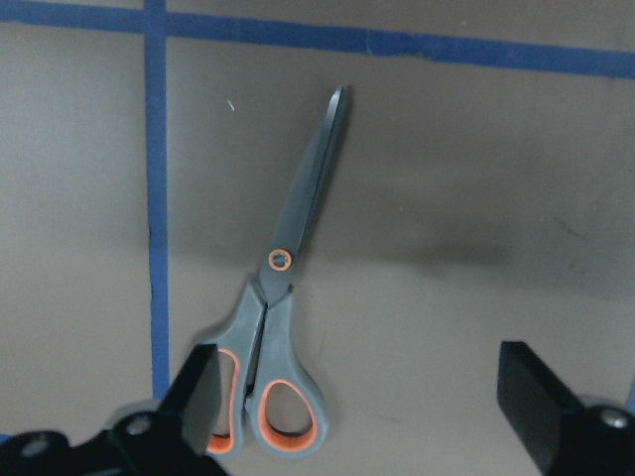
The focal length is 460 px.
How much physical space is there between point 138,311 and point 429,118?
0.169 m

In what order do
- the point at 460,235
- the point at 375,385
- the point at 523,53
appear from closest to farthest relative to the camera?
the point at 523,53 → the point at 460,235 → the point at 375,385

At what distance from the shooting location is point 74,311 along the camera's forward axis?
0.241 meters

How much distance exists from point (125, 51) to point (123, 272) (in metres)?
0.104

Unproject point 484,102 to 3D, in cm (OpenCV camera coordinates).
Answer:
(6.6, -5.6, 19.2)

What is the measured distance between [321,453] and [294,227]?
0.126m

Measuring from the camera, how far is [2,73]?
8.33 inches

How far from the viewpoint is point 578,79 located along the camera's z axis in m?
0.185

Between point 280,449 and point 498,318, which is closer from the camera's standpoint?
point 498,318

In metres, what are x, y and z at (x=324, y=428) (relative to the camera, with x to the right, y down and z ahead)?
(0.000, 0.097, 0.235)

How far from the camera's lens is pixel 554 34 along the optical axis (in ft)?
0.598

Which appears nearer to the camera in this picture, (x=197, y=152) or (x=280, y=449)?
(x=197, y=152)

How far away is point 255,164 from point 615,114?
15.2cm

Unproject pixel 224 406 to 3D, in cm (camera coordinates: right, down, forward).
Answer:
(-5.2, 8.8, 24.1)

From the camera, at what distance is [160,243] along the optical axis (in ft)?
0.737

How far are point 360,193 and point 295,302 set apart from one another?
0.204ft

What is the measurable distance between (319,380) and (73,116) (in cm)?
17.2

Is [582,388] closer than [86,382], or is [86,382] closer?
[582,388]

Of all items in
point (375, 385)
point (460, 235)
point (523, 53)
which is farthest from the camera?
point (375, 385)

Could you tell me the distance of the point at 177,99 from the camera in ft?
0.675

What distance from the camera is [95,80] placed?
0.207m

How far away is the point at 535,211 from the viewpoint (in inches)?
7.93

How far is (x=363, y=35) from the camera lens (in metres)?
0.190
